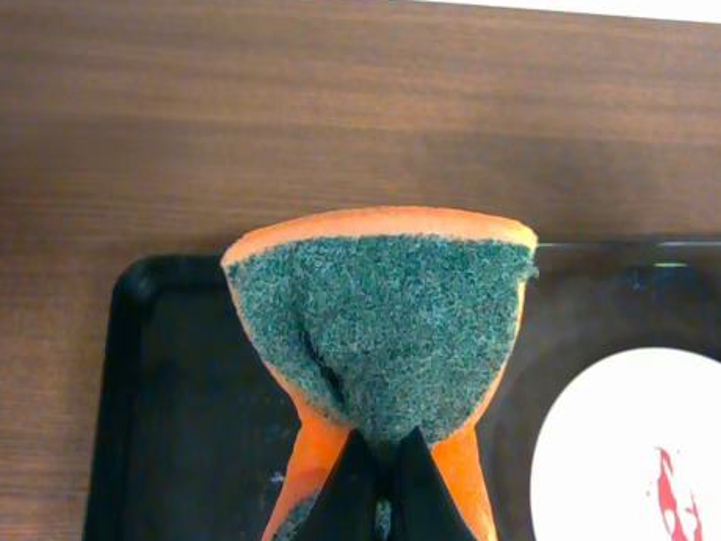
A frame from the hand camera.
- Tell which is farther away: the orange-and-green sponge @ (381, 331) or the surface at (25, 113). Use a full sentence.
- Of the orange-and-green sponge @ (381, 331) and the surface at (25, 113), the more distant from the viewpoint is the surface at (25, 113).
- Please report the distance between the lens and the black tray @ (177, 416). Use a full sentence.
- The black tray @ (177, 416) sits 30.6 cm from the camera.
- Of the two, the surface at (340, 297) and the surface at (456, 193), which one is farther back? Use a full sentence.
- Of the surface at (340, 297) and the surface at (456, 193), the more remote from the camera is the surface at (456, 193).
